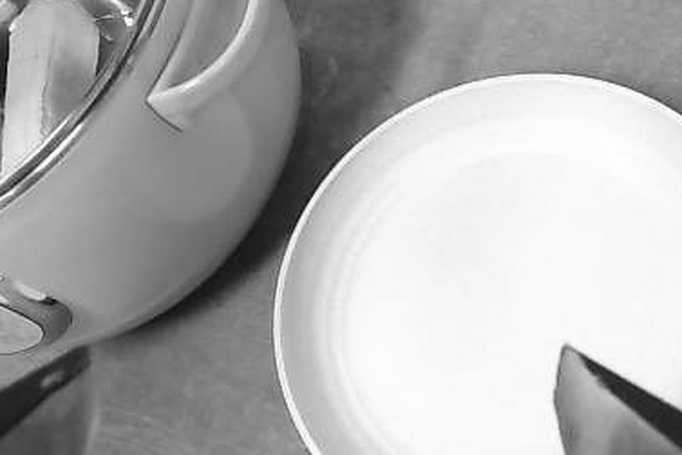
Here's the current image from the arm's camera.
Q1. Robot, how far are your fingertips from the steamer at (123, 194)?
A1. About 20.9 cm.

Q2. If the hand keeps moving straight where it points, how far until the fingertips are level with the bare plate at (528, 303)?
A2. About 18.8 cm.

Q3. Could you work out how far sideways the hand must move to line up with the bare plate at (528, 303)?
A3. Right 8.5 cm.

